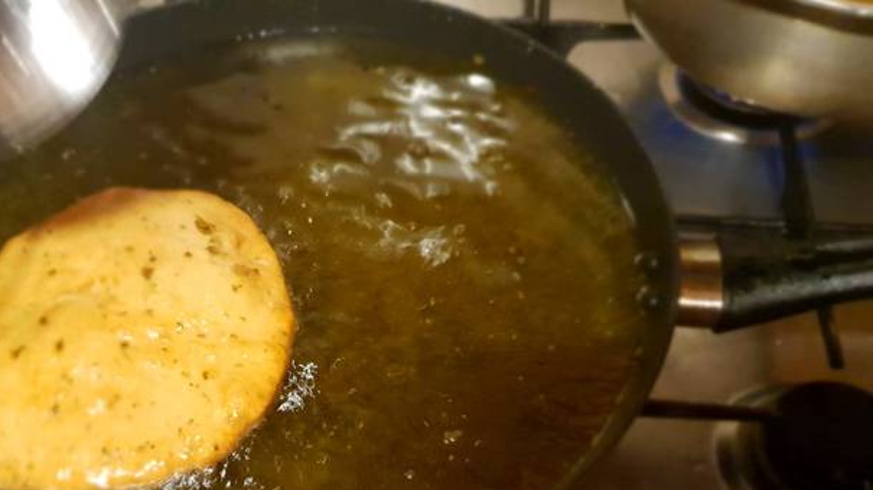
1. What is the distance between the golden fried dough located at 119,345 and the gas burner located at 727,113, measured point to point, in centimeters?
approx. 27.2cm
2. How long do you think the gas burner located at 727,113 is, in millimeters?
approx. 68mm
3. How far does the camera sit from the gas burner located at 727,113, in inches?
approx. 22.2in
